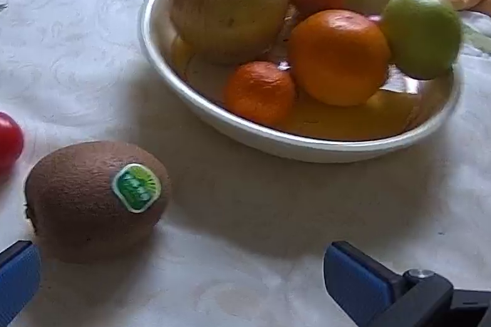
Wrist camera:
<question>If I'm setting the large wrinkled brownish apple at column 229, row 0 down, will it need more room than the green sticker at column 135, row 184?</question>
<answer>yes</answer>
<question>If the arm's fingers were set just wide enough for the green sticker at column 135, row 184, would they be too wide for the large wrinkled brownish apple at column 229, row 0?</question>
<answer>no</answer>
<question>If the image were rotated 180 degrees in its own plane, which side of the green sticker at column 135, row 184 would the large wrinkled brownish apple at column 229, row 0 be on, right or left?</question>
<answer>left</answer>
